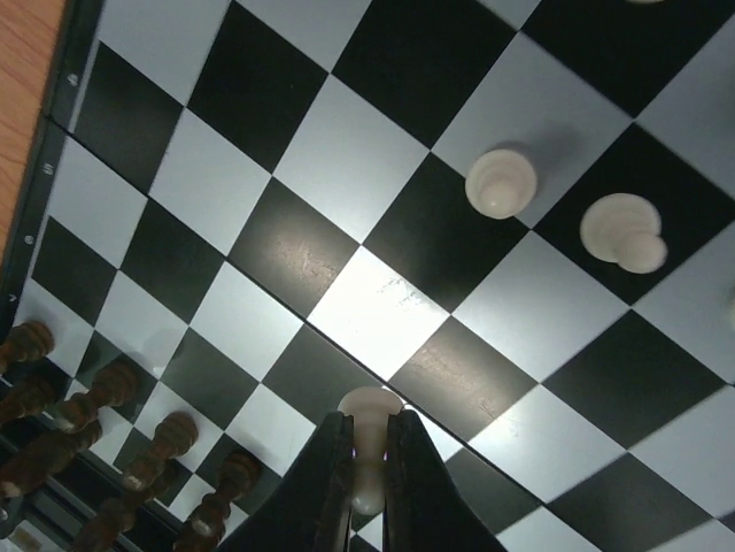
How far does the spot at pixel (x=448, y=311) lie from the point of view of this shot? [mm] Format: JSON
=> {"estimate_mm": 125}
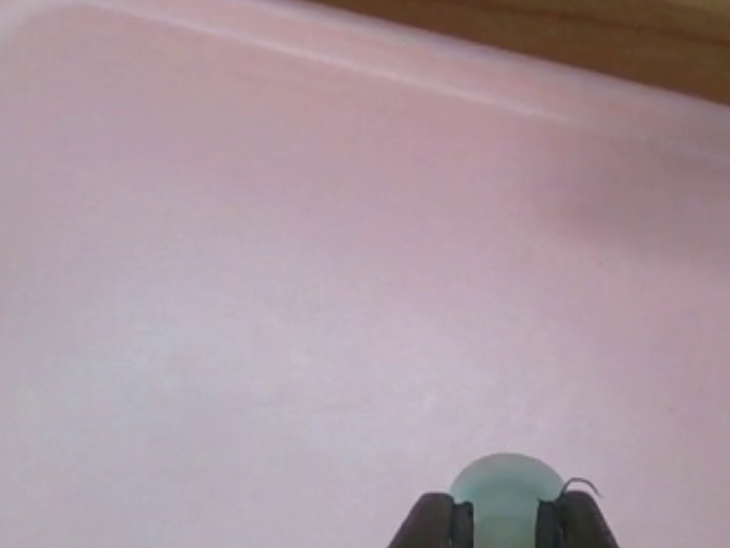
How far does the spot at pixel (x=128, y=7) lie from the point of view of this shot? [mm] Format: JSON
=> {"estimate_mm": 140}
